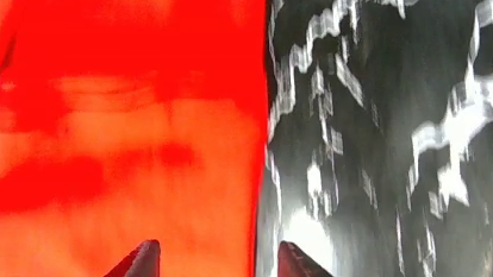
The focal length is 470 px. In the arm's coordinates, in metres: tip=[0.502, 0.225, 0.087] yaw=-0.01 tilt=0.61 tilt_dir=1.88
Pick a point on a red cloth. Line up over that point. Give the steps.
Red cloth: pixel (52, 76)
Spot straight below the gripper: (249, 192)
Gap right in the picture ≈ -0.087 m
Gap up in the picture ≈ 0.051 m
Picture right, in the arm's axes = (cos(yaw), sin(yaw)) = (cos(-0.01), sin(-0.01)) = (1.000, -0.010)
Picture up, in the arm's axes = (-sin(yaw), cos(yaw)) = (0.010, 1.000)
Move = gap right × picture right + gap up × picture up = -0.087 × (1.000, -0.010) + 0.051 × (0.010, 1.000) = (-0.086, 0.052) m
Goal = tip + move = (0.502, 0.225) + (-0.086, 0.052) = (0.416, 0.277) m
Length of the move = √((-0.086)² + 0.052²) = 0.100 m
Lined up to begin with (within 0.02 m)? 0.100 ≥ 0.02, so no
